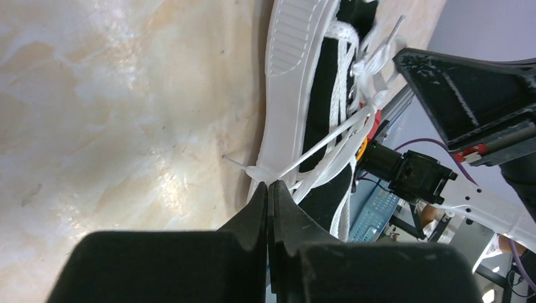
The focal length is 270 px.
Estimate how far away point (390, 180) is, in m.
0.508
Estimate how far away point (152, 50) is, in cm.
11.8
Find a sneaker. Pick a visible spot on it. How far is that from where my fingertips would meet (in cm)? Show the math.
Where the fingertips would meet: at (272, 187), depth ≈ 14.9 cm
Sneaker: at (320, 69), depth ≈ 16.5 cm
Forward = object depth − fingertip depth = 16.5 − 14.9 = 1.6 cm
Right of the fingertips ≈ 2.9 cm
Down from the fingertips ≈ -6.9 cm
Straight-line distance = √(forward² + right² + down²) = √(1.6² + 2.9² + (-6.9)²) = 7.7 cm
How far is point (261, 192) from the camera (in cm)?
11.9
